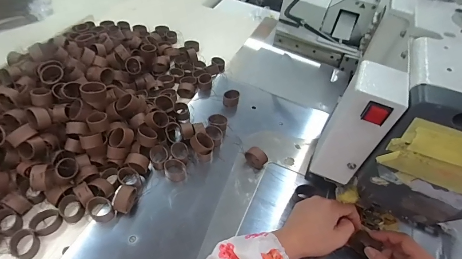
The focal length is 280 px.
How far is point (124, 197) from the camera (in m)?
0.39
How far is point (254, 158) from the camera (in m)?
0.45
